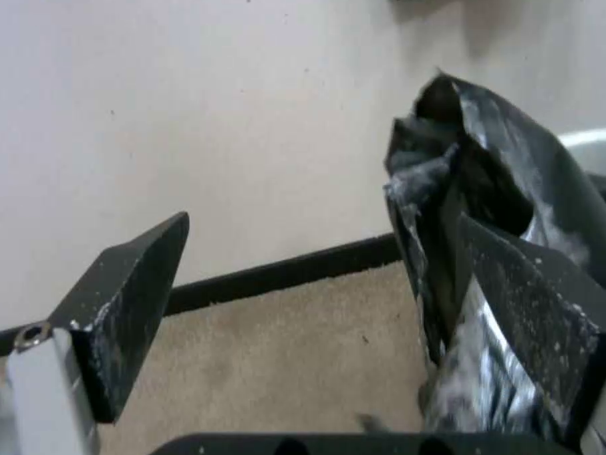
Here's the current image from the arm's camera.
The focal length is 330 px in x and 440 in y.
From the look of it, pixel (45, 112) is 550 mm from the camera.
Along the camera's viewing axis, pixel (156, 117) is 565 mm out.
The camera's distance to pixel (108, 82) comes out to 536 mm.
In this image, the depth of pixel (129, 27) is roughly 506 mm.
The segment joining pixel (371, 96) and pixel (337, 413) has a length of 400 mm.
